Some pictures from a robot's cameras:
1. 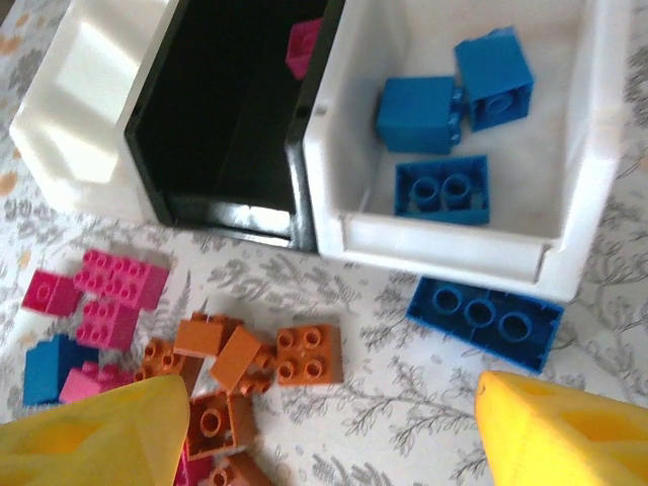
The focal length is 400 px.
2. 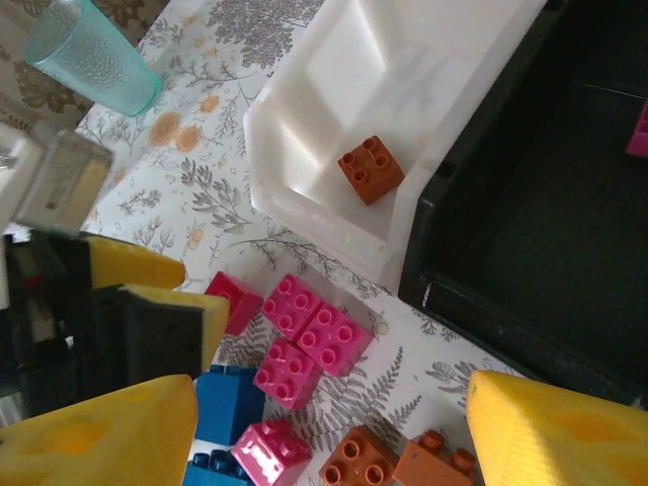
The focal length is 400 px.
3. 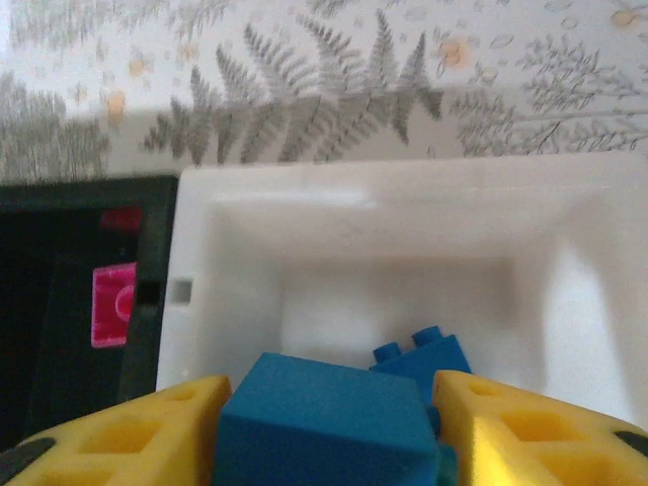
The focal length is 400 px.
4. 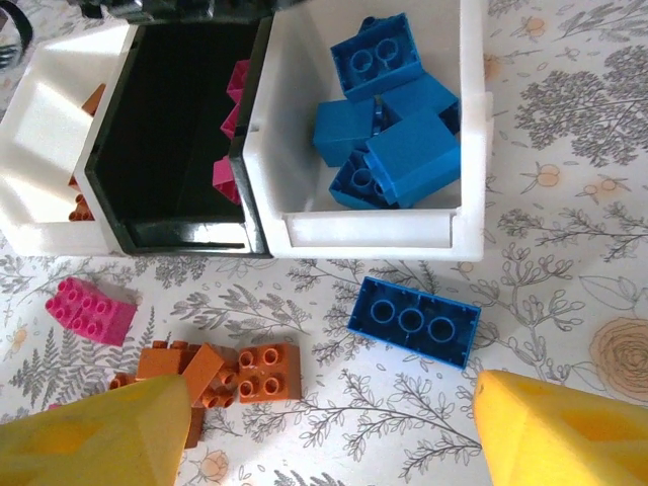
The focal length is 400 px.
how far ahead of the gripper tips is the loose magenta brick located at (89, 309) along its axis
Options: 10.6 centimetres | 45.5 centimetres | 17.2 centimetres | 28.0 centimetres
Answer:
17.2 centimetres
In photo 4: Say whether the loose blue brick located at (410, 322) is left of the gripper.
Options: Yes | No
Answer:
No
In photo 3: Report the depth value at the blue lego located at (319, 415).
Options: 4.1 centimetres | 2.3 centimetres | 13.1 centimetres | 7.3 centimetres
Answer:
7.3 centimetres
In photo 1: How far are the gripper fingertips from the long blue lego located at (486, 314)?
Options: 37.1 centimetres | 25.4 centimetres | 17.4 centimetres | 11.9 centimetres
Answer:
11.9 centimetres
